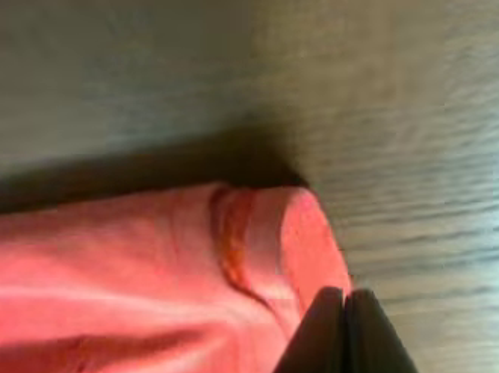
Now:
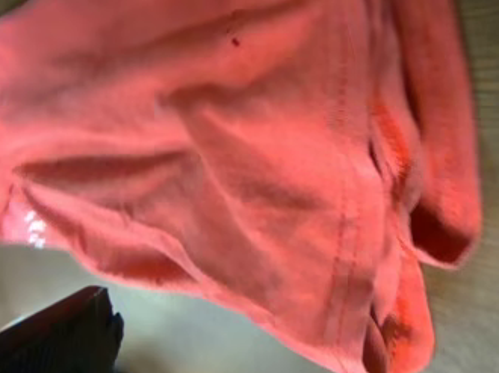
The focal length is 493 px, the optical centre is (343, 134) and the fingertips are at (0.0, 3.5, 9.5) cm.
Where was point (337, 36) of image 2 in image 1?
[251, 372]
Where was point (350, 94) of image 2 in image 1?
out of view
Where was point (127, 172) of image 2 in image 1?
out of view
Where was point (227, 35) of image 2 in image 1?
out of view
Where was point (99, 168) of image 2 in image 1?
out of view
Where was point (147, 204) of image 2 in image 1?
out of view
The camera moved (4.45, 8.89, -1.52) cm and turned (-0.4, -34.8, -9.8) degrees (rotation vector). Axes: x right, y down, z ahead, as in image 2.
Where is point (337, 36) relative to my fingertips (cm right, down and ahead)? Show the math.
In image 1: (251, 372)
Lens distortion: small
Without the rotation = (251, 372) rotated by (0.4, 34.8, 9.8) degrees = (519, 387)
Disparity in y = 387 - 36 = 351 px
Pixels from centre = 387 - 134 = 253 px
Depth = (focal length * move down - pixels from centre * move ahead) / disparity = (493 * 8.89 - 253 * (-1.52)) / 351 = (4382.77 - (-384.56)) / 351 = 4767.33 / 351 = 13.6 cm
Right of the camera = (x - centre x) * depth / focal length = (337 - 343) * 13.6 / 493 = -0.2 cm
Down from the camera = (y - centre y) * depth / focal length = (36 - 134) * 13.6 / 493 = -2.7 cm
From the fingertips = (right, down, depth) - fingertips = (-0.2, -2.7, 13.6) - (0.0, 3.5, 9.5) = (-0.2, -6.2, 4.1) cm
If I closed now, would that point be between the fingertips? no
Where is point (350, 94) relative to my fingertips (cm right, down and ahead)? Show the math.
In image 1: out of view, so can't triangulate
Estimated depth ≈ 14.0 cm
Right of the camera = (x - centre x) * depth / focal length = (350 - 343) * 14.0 / 493 = 0.2 cm
Down from the camera = (y - centre y) * depth / focal length = (94 - 134) * 14.0 / 493 = -1.1 cm
From the fingertips = (right, down, depth) - fingertips = (0.2, -1.1, 14.0) - (0.0, 3.5, 9.5) = (0.2, -4.6, 4.5) cm
If I closed now, would that point be between the fingertips? no
